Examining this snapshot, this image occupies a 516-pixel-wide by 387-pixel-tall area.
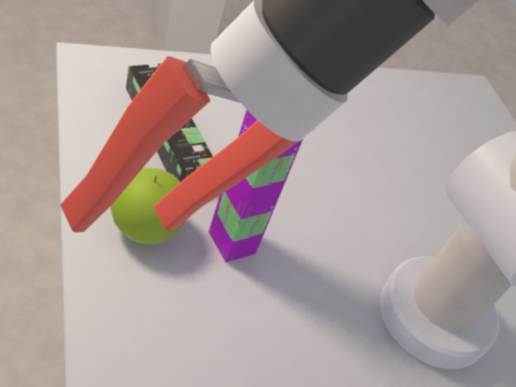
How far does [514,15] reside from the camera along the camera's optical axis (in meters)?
2.88

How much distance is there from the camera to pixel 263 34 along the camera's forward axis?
11.55 inches

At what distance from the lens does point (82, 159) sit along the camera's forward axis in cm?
77.7

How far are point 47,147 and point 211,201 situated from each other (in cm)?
100.8

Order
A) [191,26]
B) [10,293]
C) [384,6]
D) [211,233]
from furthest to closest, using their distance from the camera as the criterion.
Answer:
[191,26], [10,293], [211,233], [384,6]

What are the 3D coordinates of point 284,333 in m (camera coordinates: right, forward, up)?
(0.028, 0.684, -0.148)

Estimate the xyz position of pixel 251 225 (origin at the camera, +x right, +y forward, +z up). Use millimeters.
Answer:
(-6, 692, -34)

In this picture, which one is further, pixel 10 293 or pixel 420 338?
pixel 10 293

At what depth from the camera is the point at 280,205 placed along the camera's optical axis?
0.81m

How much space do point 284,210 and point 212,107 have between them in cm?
19.7

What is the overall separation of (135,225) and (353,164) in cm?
35.4

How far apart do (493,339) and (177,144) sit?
0.42 m

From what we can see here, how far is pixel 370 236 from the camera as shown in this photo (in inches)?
31.94

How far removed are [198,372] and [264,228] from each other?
170 mm

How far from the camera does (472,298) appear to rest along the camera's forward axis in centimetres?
65.2

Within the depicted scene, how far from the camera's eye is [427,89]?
107.2 centimetres

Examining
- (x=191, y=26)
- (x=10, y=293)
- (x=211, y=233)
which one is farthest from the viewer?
(x=191, y=26)

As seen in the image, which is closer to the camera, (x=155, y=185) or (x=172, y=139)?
(x=155, y=185)

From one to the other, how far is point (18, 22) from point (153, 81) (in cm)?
187.3

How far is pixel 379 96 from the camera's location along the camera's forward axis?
1.02 metres

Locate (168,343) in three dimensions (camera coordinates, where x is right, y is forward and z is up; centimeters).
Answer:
(-8.9, 64.2, -14.9)

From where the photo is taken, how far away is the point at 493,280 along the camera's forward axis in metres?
0.63
